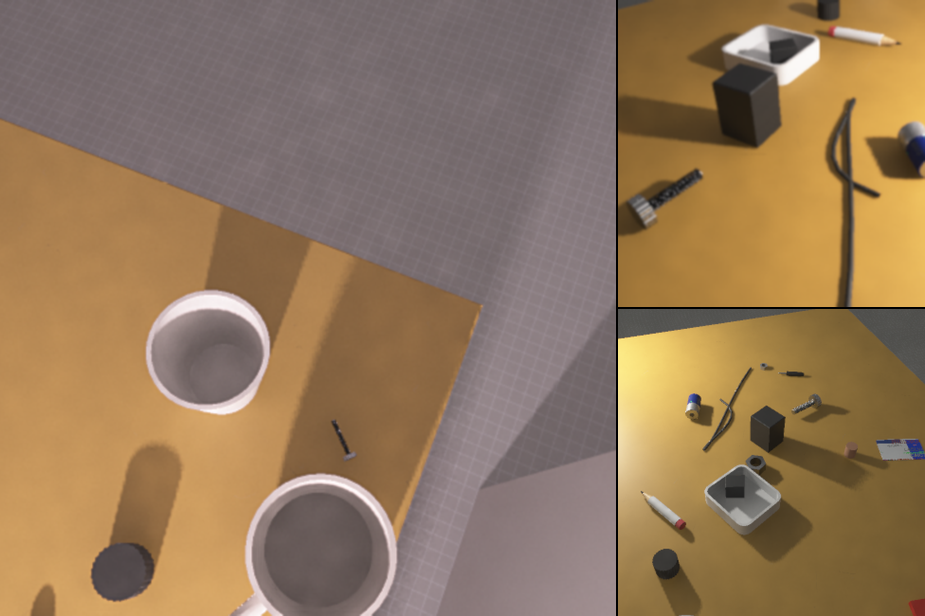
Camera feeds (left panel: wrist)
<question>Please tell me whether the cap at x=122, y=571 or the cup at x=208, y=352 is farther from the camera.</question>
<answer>the cup</answer>
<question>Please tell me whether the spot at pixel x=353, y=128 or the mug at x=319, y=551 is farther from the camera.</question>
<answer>the spot at pixel x=353, y=128</answer>
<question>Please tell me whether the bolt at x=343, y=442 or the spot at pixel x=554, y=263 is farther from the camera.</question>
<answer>the spot at pixel x=554, y=263</answer>
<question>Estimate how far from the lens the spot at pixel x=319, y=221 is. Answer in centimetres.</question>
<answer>about 153.7cm</answer>
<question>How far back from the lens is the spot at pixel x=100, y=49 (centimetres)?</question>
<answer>about 168.4cm</answer>
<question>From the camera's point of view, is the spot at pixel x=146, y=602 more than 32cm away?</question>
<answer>yes</answer>
